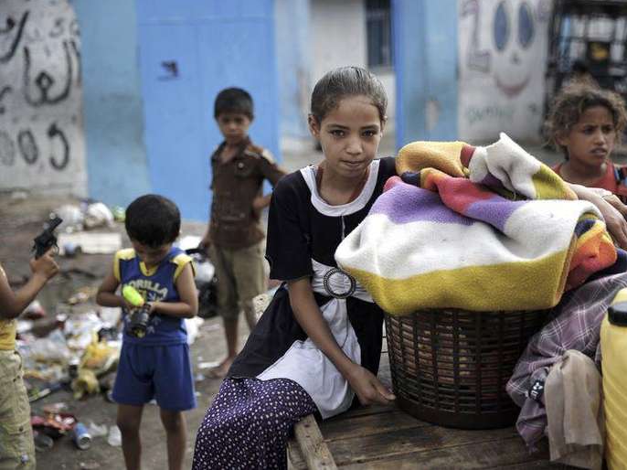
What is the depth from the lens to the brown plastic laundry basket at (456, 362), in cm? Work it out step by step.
Opposite edges: (385, 319), (546, 319)
Physical size across the line of sight: about 37.7 cm
Apparent size = 546 - 385 = 161 px
Focal length: about 750 px
Distance from the camera = focal length * physical size / apparent size = 750 * 37.7 / 161 = 175.6 cm
